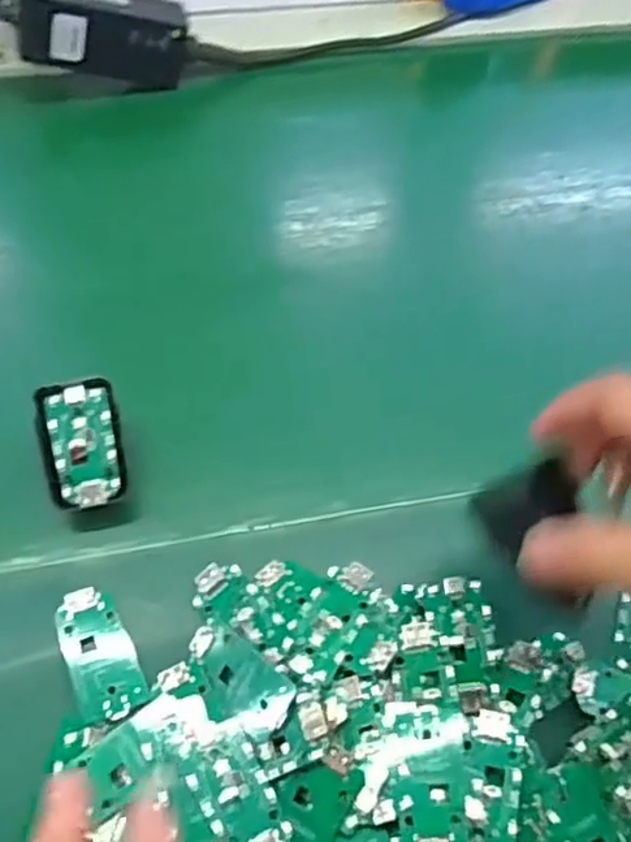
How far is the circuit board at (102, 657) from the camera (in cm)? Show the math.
Edges: (78, 589), (122, 721)
Physical span ≈ 6.8 cm
Span in pixels = sqrt((122 - 78)^2 + (721 - 589)^2) = 139 px
Focal length ≈ 750 px
Distance from the camera = focal length * physical span / span in pixels = 750 * 6.8 / 139 = 36.7 cm
